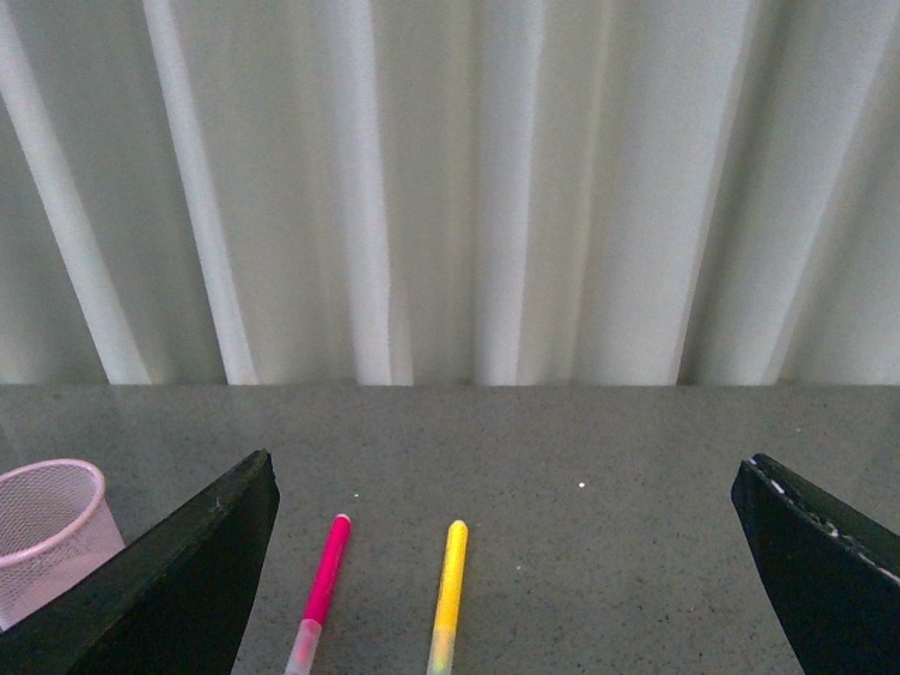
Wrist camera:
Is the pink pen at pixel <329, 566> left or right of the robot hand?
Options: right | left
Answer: left
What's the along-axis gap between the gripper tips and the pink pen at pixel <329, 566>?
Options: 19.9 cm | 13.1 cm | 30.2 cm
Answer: 19.9 cm
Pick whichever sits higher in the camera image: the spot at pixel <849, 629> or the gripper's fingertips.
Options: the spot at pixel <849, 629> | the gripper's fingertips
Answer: the gripper's fingertips
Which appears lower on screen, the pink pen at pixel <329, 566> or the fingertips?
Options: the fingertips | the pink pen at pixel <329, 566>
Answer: the pink pen at pixel <329, 566>
